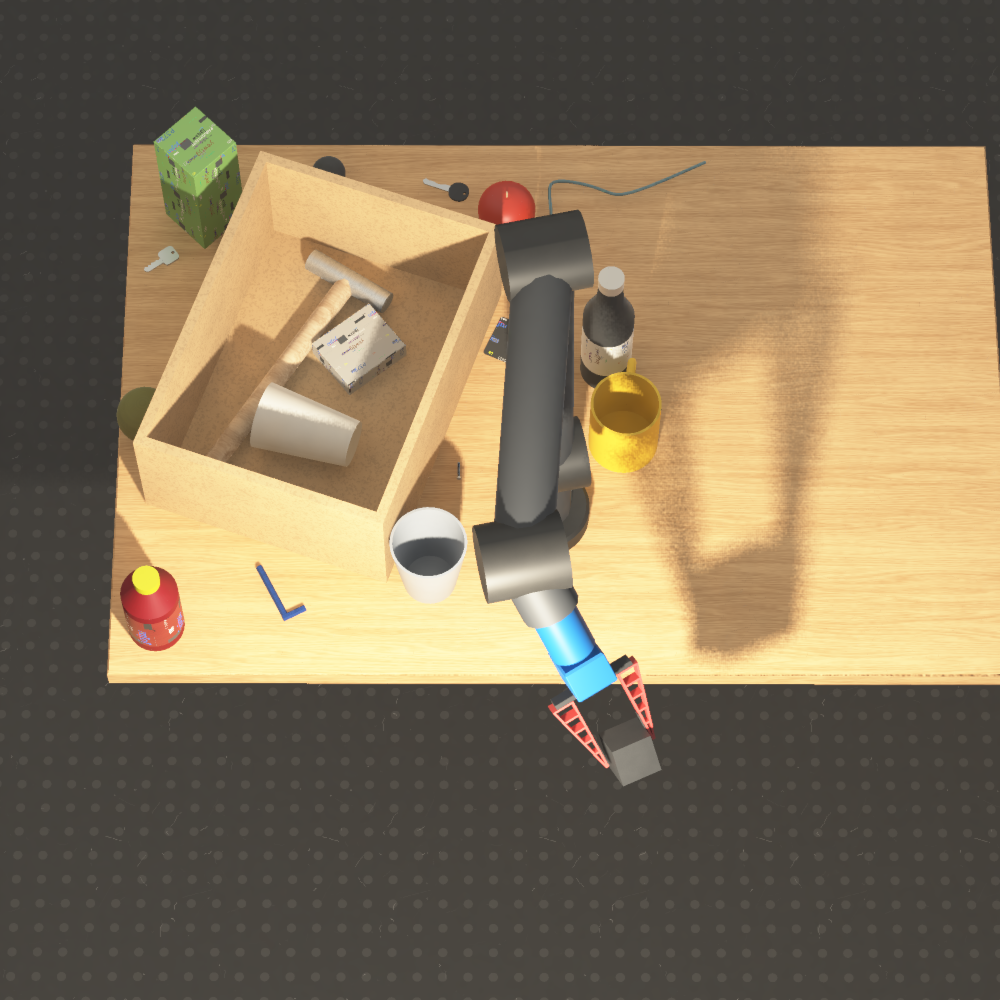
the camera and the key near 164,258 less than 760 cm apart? Yep.
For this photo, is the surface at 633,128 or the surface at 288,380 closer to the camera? The surface at 288,380.
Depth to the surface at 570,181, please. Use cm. 429 cm.
